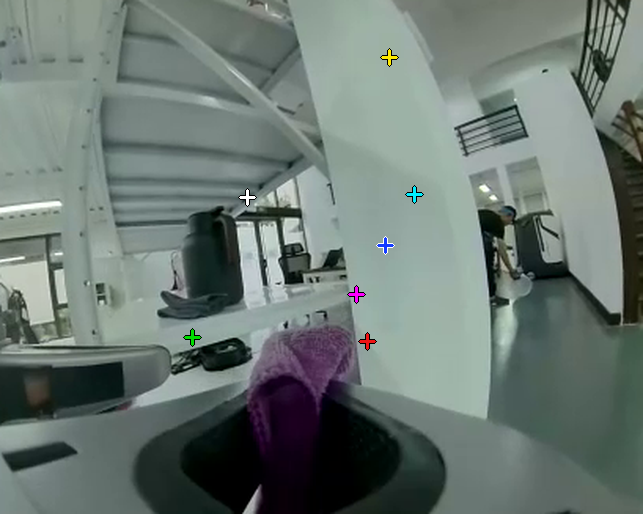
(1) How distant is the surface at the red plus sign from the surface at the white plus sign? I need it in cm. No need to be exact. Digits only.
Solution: 81
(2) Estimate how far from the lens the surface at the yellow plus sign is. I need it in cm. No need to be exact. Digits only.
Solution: 31
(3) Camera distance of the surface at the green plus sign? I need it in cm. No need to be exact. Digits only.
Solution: 30
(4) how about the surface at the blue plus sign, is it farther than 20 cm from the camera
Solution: Yes
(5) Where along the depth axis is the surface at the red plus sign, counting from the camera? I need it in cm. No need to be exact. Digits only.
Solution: 41
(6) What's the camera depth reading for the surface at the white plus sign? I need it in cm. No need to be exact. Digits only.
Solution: 98
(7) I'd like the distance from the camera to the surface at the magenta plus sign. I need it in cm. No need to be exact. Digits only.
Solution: 42
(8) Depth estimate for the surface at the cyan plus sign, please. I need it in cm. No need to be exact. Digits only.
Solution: 33
